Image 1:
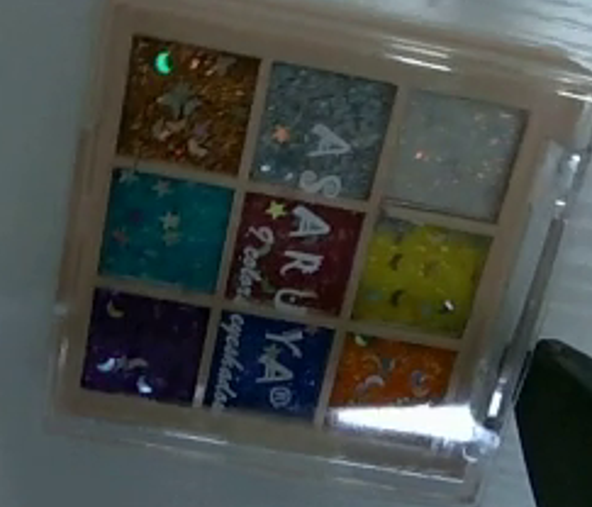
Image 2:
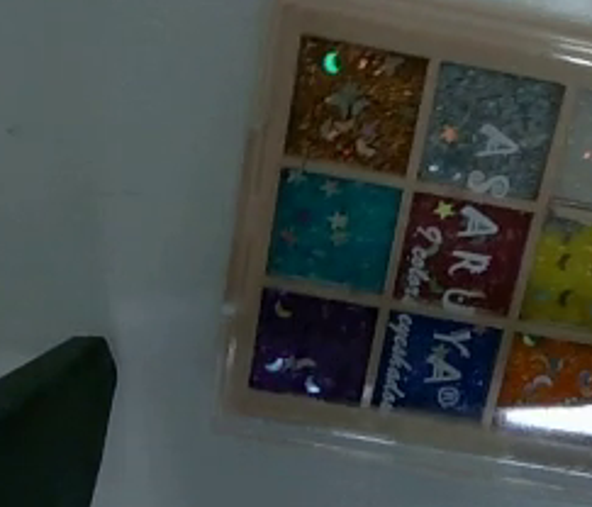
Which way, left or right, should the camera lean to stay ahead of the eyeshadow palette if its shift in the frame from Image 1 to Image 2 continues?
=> right
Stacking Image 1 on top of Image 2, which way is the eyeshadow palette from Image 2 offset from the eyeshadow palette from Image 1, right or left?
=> right
